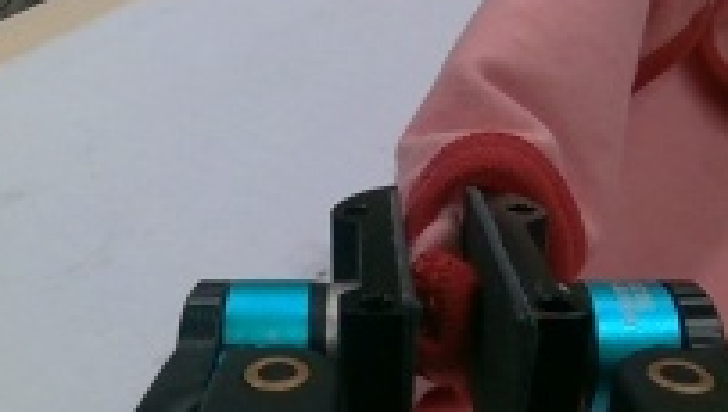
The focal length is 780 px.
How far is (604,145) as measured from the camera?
0.477 feet

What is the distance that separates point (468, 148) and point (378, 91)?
0.713 feet

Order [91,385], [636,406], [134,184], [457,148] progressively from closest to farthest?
[636,406], [457,148], [91,385], [134,184]

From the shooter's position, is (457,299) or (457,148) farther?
(457,148)

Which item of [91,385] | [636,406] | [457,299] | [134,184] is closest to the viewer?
[636,406]

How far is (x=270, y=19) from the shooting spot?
0.38m

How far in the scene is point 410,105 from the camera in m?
0.32

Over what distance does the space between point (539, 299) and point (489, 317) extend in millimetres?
11

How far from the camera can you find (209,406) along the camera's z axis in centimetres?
6.7

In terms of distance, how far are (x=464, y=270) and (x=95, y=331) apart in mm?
171

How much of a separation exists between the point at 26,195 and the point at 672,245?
22.9 centimetres

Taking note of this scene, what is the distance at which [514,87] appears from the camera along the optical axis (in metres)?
0.13

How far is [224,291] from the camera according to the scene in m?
0.09

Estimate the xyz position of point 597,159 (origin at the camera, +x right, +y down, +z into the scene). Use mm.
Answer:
(42, -8, 143)

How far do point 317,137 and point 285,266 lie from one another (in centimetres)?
7.2

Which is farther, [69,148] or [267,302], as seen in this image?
[69,148]

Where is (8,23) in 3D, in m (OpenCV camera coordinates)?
(-0.180, -0.092, 0.399)

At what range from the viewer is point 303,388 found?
70 mm

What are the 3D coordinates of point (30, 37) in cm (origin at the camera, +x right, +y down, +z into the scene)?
(-16.2, -8.1, 38.2)

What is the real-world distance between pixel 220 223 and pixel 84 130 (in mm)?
88

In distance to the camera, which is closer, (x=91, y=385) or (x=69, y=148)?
(x=91, y=385)

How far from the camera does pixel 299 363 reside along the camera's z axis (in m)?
0.07

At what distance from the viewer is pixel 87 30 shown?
38.2 cm
